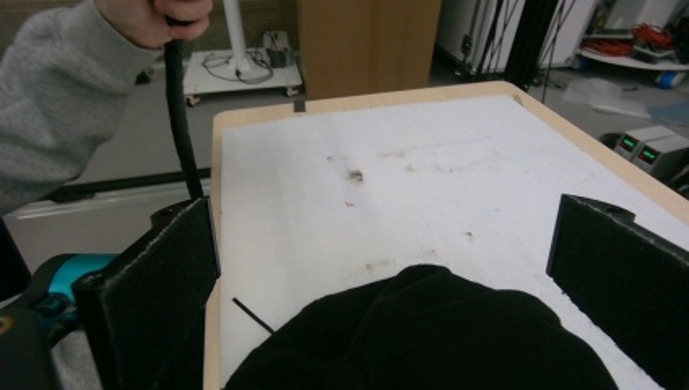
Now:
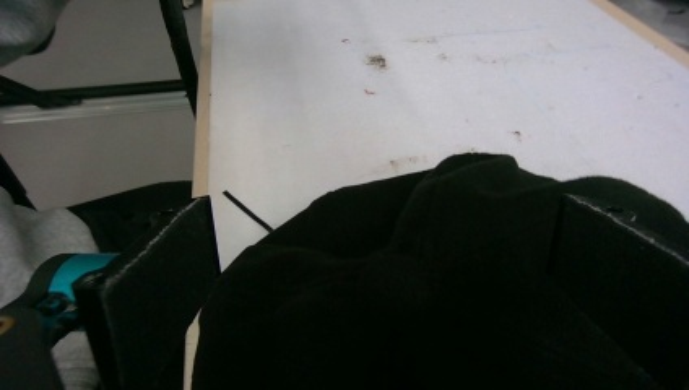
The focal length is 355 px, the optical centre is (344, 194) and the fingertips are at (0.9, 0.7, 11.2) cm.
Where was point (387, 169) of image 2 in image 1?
[364, 273]
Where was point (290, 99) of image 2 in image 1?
[284, 214]
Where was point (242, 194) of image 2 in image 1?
[248, 300]
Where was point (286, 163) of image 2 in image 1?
[282, 271]
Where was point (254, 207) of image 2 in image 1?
[257, 311]
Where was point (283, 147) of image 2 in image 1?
[279, 257]
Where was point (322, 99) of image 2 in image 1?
[311, 213]
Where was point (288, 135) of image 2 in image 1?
[283, 246]
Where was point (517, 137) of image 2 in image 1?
[469, 237]
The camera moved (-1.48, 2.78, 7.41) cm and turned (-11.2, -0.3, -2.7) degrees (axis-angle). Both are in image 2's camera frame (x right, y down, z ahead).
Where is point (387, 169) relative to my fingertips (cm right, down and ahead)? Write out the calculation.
Match in image 1: (364, 273)
Lens distortion: small
With the camera's turn undone = (364, 273) rotated by (11.2, 0.3, 2.7) degrees = (363, 203)
Disparity in y = 203 - 169 = 34 px
Pixels from centre = 203 - 194 = 9 px
Depth = (focal length * move down - pixels from centre * move ahead) / disparity = (355 * 2.78 - 9 * 7.41) / 34 = (986.9 - 66.69) / 34 = 920.21 / 34 = 27.1 cm
Right of the camera = (x - centre x) * depth / focal length = (387 - 344) * 27.1 / 355 = 3.3 cm
Down from the camera = (y - centre y) * depth / focal length = (169 - 194) * 27.1 / 355 = -1.9 cm
Offset = (right, down, depth) - fingertips = (3.3, -1.9, 27.1) - (0.9, 0.7, 11.2) = (2.4, -2.6, 15.9) cm
Would the fingertips close on that exact spot? no
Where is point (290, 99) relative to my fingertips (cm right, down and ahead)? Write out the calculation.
Match in image 1: (284, 214)
Lens distortion: small
With the camera's turn undone = (284, 214) rotated by (11.2, 0.3, 2.7) degrees = (286, 141)
Disparity in y = 141 - 99 = 42 px
Pixels from centre = 141 - 194 = -53 px
Depth = (focal length * move down - pixels from centre * move ahead) / disparity = (355 * 2.78 - (-53) * 7.41) / 42 = (986.9 - (-392.73)) / 42 = 1379.63 / 42 = 32.8 cm
Right of the camera = (x - centre x) * depth / focal length = (290 - 344) * 32.8 / 355 = -5.0 cm
Down from the camera = (y - centre y) * depth / focal length = (99 - 194) * 32.8 / 355 = -8.8 cm
Offset = (right, down, depth) - fingertips = (-5.0, -8.8, 32.8) - (0.9, 0.7, 11.2) = (-5.9, -9.5, 21.6) cm
Would the fingertips close on that exact spot? no
